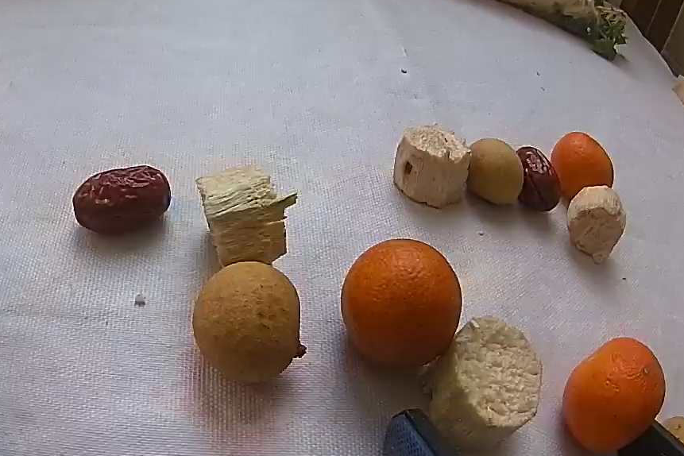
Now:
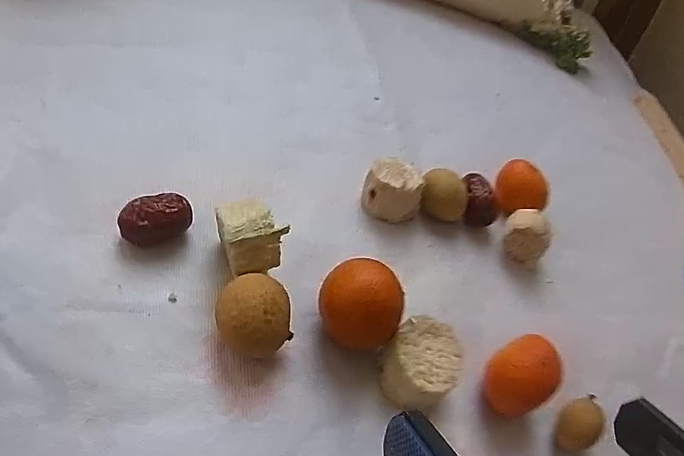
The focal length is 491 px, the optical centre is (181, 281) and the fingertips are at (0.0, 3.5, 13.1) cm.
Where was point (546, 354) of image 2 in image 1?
[645, 361]
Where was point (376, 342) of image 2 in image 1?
[422, 356]
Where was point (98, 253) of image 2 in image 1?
[51, 244]
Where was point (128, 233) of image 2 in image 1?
[85, 217]
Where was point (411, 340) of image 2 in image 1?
[474, 353]
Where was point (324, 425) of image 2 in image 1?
out of view
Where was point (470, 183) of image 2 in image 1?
[525, 157]
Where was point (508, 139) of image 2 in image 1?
[555, 118]
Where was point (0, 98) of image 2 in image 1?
out of view
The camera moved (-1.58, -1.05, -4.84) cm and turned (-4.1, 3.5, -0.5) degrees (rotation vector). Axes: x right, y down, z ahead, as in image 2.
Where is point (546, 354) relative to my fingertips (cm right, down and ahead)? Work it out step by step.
In image 1: (645, 361)
Lens distortion: too large to triangulate
Depth by eye: about 14.2 cm
Right of the camera: about 13.4 cm
Down from the camera: about 2.7 cm
From the fingertips = (right, down, depth) - fingertips = (13.4, 2.7, 14.2) - (0.0, 3.5, 13.1) = (13.4, -0.8, 1.1) cm
Between the fingers? no
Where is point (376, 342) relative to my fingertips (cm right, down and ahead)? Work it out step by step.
In image 1: (422, 356)
Lens distortion: noticeable, but triangulation still works here
With the camera's turn undone = (422, 356) rotated by (4.1, -3.5, 0.5) degrees = (384, 321)
Parallax in y = 321 - 342 = -21 px
Pixels from centre = 321 - 281 = 40 px
Depth = (focal length * move down - pixels from centre * move ahead) / parallax = (491 * (-1.05) - 40 * (-4.84)) / (-21) = (-515.55 - (-193.6)) / (-21) = -321.95 / (-21) = 15.3 cm
Right of the camera: about 6.5 cm
Down from the camera: about 2.0 cm
From the fingertips = (right, down, depth) - fingertips = (6.5, 2.0, 15.3) - (0.0, 3.5, 13.1) = (6.5, -1.5, 2.2) cm
Between the fingers? no
